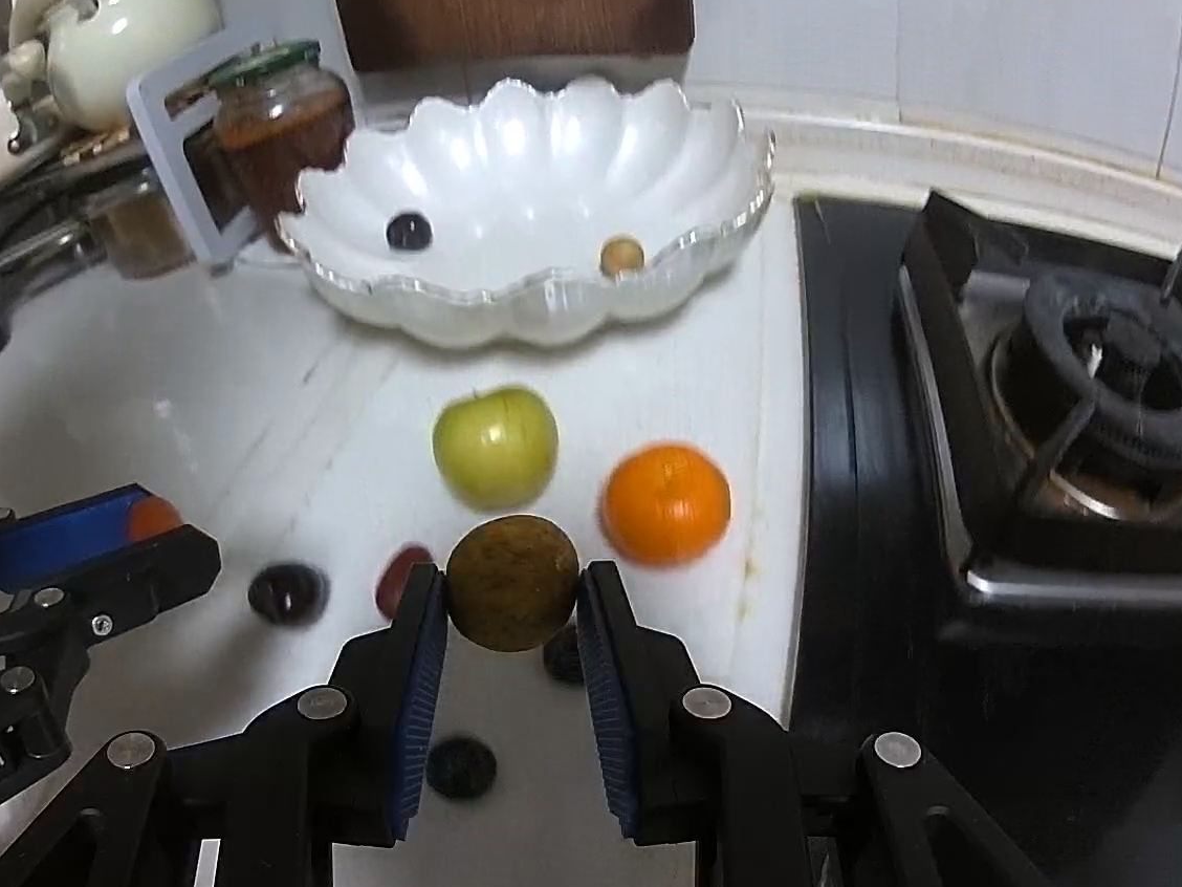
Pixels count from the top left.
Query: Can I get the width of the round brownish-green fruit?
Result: 2.4 centimeters
